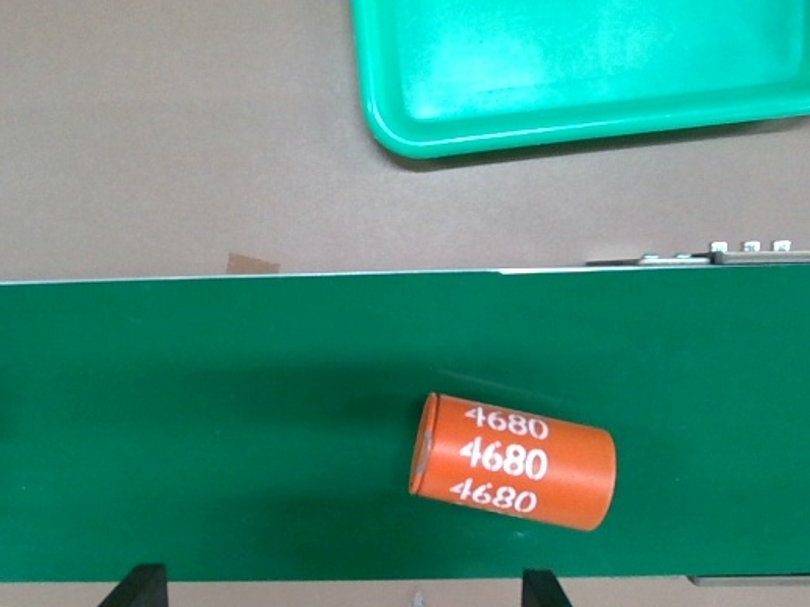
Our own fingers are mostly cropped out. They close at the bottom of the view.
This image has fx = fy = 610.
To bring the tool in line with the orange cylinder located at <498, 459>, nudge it right.
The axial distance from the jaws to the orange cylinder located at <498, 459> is 8 cm.
